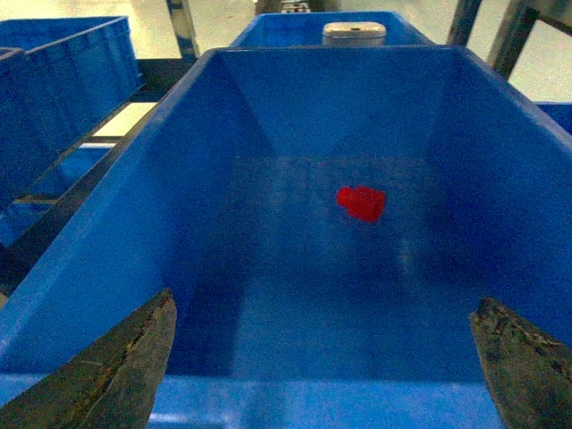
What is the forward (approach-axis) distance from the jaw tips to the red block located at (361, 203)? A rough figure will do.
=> 33 cm.
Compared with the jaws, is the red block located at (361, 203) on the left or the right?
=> Right.
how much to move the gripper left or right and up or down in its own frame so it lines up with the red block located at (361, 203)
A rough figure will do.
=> Right 7 cm / down 14 cm.
